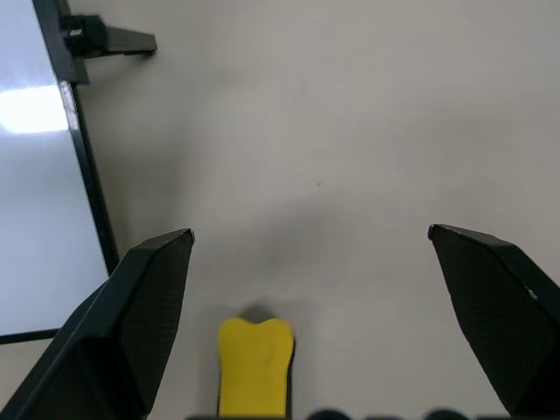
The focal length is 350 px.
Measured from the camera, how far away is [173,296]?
84mm

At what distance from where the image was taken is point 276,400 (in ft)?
0.535

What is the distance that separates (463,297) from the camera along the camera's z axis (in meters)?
0.085

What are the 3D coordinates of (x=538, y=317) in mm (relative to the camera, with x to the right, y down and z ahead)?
(48, 20, 62)

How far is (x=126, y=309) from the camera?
6.1 cm

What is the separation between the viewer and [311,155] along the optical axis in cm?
18.1

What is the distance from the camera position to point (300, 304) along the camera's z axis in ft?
0.617

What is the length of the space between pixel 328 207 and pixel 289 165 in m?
0.030

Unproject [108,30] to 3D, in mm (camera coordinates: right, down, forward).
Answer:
(-66, -71, 135)

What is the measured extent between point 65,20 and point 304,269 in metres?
0.149

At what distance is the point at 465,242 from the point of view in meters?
0.086

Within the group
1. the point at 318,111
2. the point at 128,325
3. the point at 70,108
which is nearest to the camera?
the point at 128,325

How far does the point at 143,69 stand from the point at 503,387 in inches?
7.34

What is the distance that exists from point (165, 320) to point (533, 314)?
0.074 metres

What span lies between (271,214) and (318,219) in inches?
0.97

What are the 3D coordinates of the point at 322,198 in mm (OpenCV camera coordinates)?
(25, -6, 183)

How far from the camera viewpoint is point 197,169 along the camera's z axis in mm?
180

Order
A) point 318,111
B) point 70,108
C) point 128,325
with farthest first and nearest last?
point 318,111
point 70,108
point 128,325

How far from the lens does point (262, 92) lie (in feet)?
0.578

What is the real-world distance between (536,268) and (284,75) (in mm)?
142

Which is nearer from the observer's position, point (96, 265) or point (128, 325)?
point (128, 325)

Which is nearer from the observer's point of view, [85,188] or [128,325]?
[128,325]
